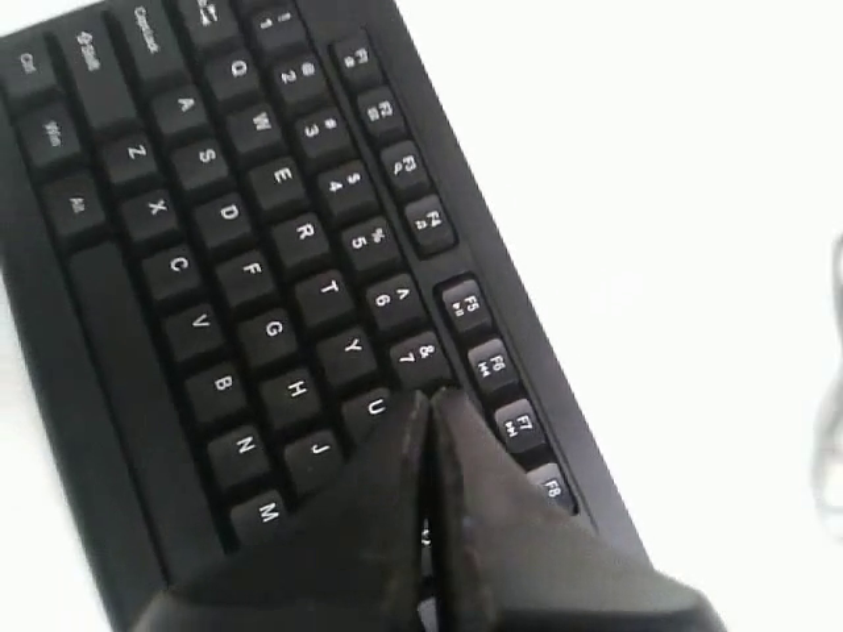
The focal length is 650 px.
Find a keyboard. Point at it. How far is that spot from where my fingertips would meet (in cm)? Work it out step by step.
Where the fingertips would meet: at (429, 470), depth ~ 12.0 cm
Keyboard: at (237, 262), depth ~ 19.1 cm
Ahead = object depth - fingertip depth = 19.1 - 12.0 = 7.1 cm
Right of the fingertips ~ -5.5 cm
Down from the fingertips ~ -4.1 cm
Total distance = sqrt(ahead**2 + right**2 + down**2) = sqrt(7.1**2 + (-5.5)**2 + (-4.1)**2) = 9.9 cm
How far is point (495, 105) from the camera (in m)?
0.23
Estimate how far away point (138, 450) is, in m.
0.18
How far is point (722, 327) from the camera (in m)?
0.22
